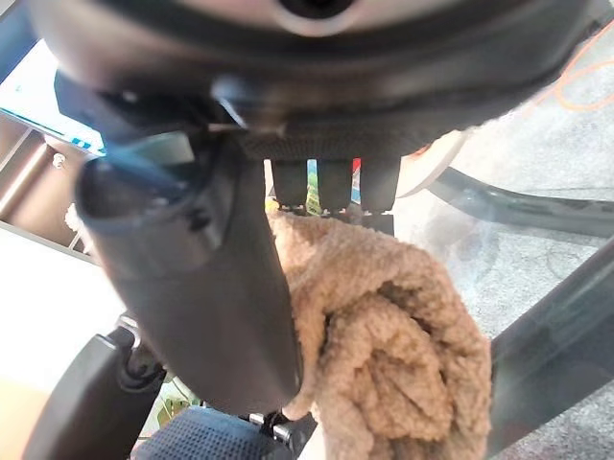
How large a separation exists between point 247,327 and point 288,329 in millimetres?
13

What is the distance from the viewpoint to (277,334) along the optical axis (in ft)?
0.237

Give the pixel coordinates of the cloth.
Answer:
(403, 335)

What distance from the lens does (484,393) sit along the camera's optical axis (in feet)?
0.250

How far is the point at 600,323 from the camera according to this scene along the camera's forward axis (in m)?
0.174

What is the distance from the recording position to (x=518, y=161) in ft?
2.417

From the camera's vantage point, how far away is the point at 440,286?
7.4cm

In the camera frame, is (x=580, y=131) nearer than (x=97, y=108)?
No

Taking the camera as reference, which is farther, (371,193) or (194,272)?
(371,193)

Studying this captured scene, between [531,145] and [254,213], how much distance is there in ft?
2.957

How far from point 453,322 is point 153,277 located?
7.1cm

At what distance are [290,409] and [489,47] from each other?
9.3cm

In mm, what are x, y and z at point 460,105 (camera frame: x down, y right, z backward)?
(-23, 26, -50)

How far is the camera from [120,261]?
0.055 meters

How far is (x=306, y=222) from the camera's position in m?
0.100

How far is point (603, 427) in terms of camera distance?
0.401 metres

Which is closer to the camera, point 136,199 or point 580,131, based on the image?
point 136,199

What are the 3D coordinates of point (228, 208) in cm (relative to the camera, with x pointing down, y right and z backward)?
(-0.6, -1.5, -5.6)
